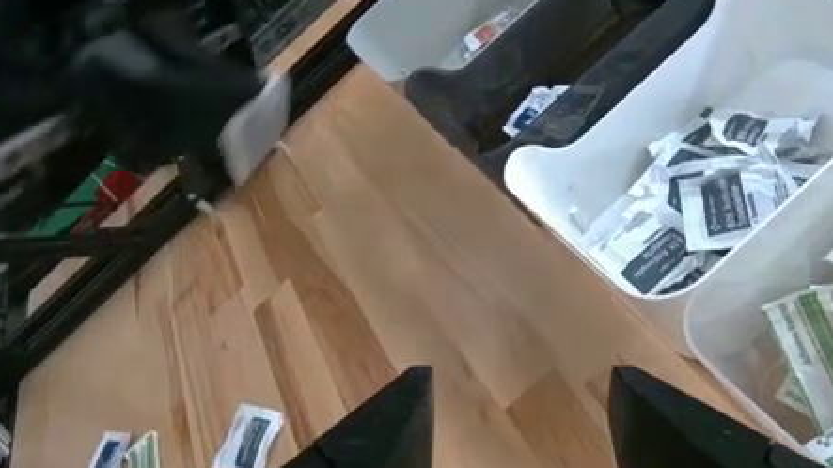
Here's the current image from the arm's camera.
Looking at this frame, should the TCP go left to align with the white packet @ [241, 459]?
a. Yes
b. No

a

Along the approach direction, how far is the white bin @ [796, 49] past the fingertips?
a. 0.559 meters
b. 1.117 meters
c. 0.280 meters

c

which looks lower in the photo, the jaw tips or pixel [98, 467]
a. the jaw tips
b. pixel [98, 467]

b

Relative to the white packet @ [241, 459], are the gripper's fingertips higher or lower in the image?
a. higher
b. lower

a

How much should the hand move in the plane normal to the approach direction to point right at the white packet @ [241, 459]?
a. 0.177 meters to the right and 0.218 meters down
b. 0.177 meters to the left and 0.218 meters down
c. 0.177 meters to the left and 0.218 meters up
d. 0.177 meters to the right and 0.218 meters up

b

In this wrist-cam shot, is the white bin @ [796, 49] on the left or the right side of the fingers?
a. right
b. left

a

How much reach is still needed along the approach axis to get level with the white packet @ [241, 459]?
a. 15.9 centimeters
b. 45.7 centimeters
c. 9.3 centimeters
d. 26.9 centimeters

d

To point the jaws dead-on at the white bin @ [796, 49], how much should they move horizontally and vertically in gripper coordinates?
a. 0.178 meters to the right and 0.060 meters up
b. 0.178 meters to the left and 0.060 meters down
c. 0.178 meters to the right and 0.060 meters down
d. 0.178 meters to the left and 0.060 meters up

a

